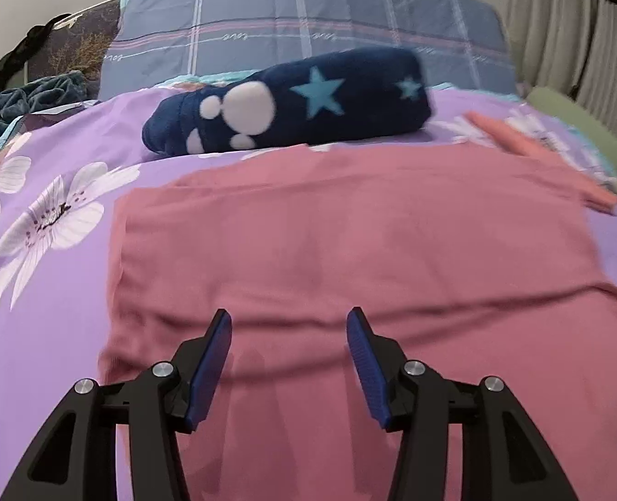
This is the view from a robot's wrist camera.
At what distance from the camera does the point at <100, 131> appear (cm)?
~34.9 cm

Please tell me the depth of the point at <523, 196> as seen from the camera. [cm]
~22.3 cm

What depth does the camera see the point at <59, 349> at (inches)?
~4.5 in

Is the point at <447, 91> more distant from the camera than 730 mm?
nope

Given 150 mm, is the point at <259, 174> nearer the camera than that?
nope

